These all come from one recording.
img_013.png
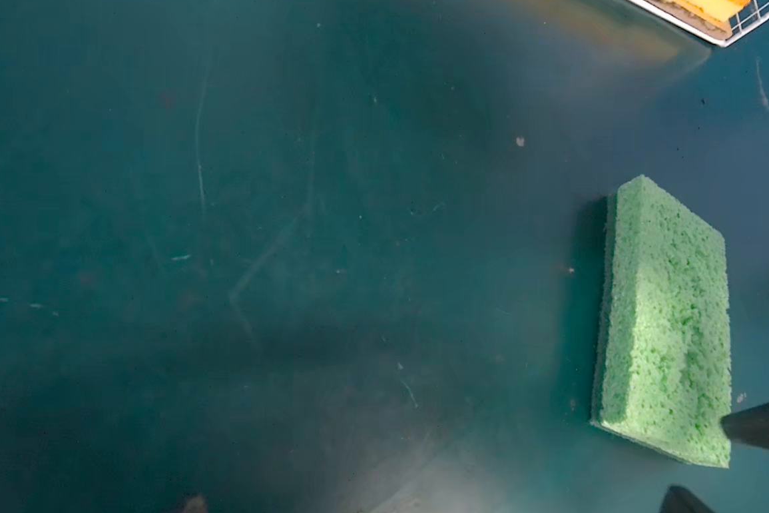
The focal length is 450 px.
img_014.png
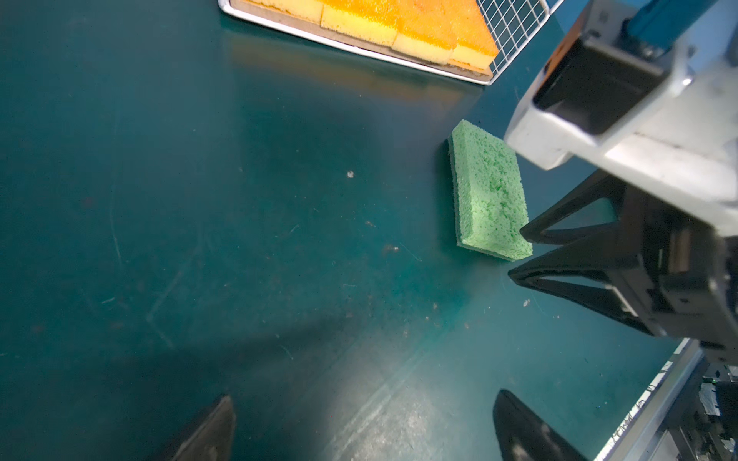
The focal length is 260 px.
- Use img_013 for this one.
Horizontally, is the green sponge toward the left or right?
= right
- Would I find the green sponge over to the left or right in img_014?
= right
